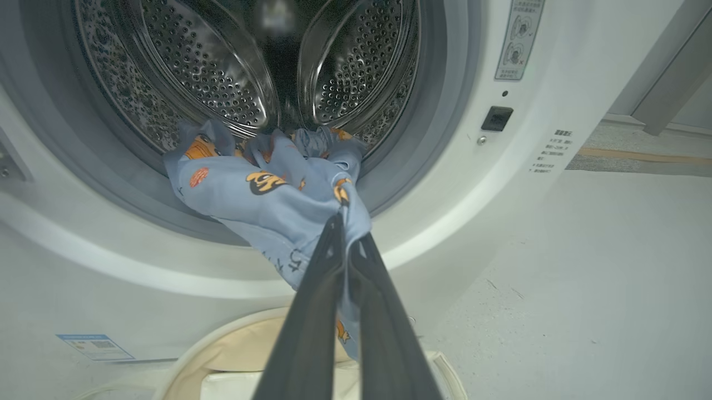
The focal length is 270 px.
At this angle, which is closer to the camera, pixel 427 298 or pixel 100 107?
pixel 100 107

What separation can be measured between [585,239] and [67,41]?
1.183 m

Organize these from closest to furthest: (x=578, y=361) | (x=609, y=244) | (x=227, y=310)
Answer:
(x=227, y=310) → (x=578, y=361) → (x=609, y=244)

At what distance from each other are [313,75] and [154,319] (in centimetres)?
48.2

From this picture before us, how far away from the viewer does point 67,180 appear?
221 millimetres

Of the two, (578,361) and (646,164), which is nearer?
(578,361)

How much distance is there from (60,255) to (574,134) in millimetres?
510

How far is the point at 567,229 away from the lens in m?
0.869

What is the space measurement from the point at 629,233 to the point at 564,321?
53.1cm

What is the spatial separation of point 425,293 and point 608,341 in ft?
1.775

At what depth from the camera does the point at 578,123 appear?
9.53 inches

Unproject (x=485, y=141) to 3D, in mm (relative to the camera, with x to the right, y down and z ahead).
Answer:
(126, -51, 258)

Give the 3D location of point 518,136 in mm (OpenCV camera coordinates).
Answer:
(155, -54, 252)

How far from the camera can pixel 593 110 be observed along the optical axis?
9.26 inches

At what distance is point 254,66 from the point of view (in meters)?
0.521

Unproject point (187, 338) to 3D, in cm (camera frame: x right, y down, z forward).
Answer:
(-25.1, 21.9, 40.9)

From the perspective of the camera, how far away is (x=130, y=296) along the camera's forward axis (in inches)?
12.50

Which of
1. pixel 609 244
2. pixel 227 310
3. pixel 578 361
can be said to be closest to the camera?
pixel 227 310

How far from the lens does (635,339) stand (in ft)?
2.005

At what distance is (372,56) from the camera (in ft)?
1.747

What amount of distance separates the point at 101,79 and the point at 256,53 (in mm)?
314

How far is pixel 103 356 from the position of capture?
435 mm

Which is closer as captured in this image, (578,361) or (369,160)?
(369,160)
